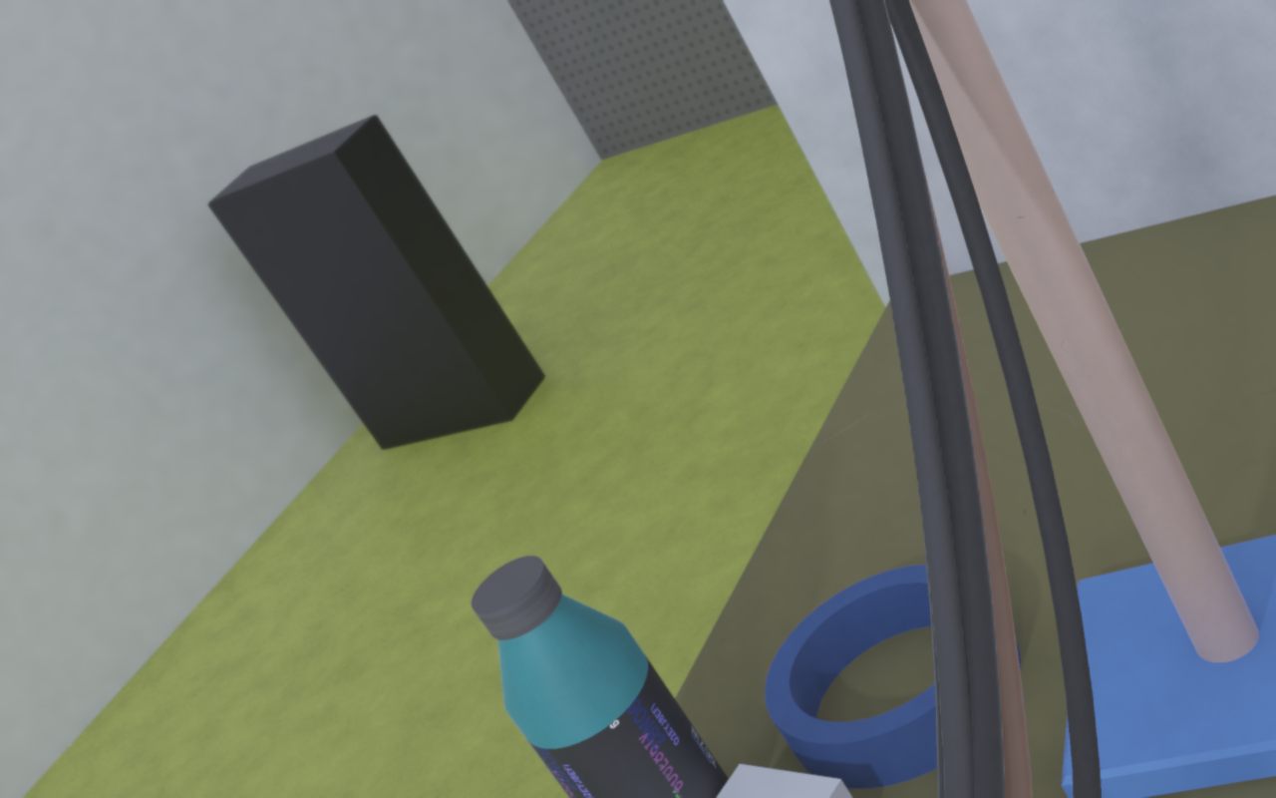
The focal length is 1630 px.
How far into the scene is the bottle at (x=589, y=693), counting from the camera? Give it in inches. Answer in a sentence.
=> It's 22.4 in away.
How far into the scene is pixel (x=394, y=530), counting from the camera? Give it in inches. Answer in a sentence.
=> It's 114.7 in away.
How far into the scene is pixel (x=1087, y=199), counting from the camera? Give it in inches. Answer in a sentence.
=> It's 33.6 in away.
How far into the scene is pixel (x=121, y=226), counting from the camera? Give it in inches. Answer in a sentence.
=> It's 121.5 in away.
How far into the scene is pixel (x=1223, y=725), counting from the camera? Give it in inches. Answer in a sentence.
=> It's 20.5 in away.
